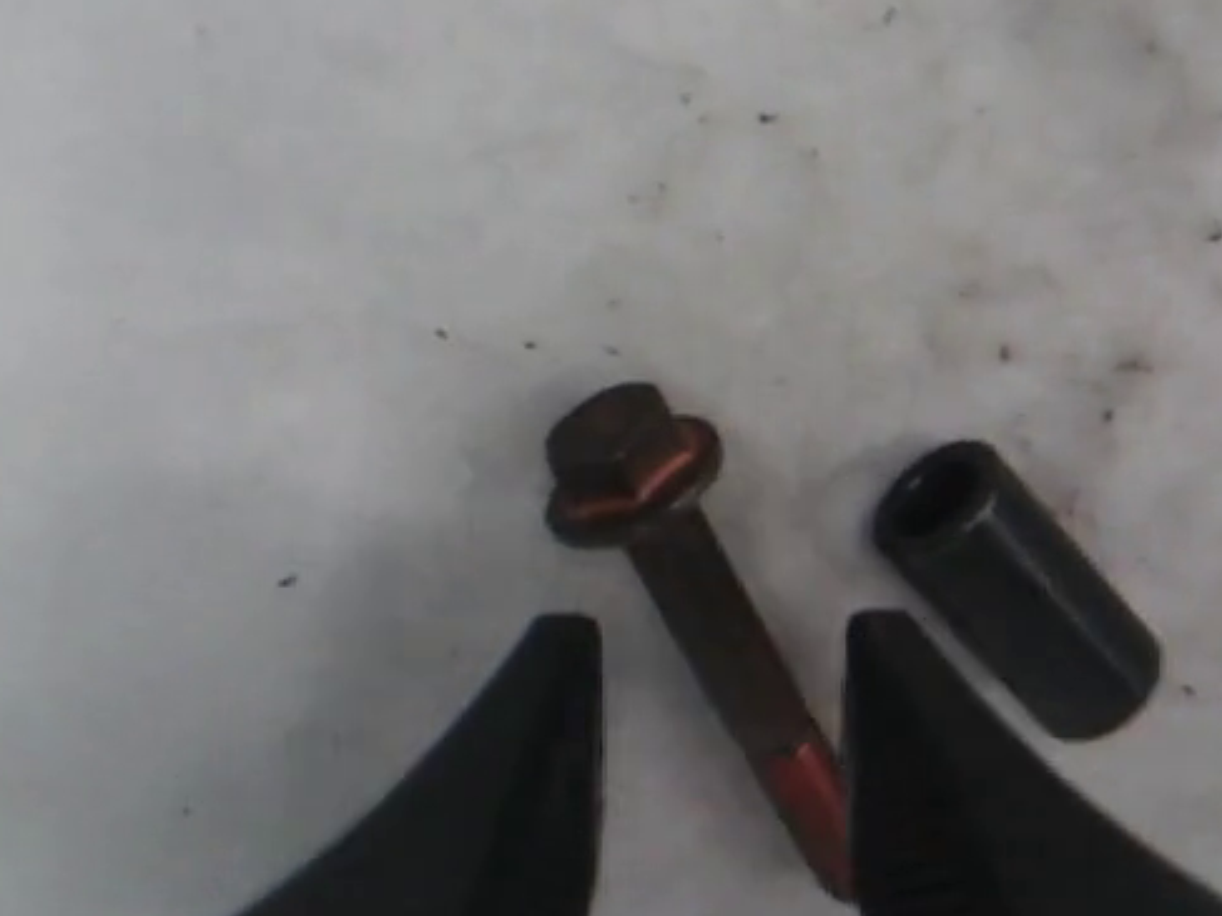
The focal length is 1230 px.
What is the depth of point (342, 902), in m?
0.071
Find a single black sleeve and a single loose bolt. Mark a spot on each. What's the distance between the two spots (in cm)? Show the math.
Single black sleeve: at (1014, 596), depth ≈ 13.5 cm
Single loose bolt: at (678, 543), depth ≈ 13.0 cm
Difference in the image plane ≈ 3.7 cm
Depth difference = 13.5 - 13.0 = 0.5 cm
Total distance = √(difference in the image plane² + depth difference²) = √(3.7² + 0.5²) = 3.7 cm
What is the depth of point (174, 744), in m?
0.140
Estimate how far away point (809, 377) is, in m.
0.139
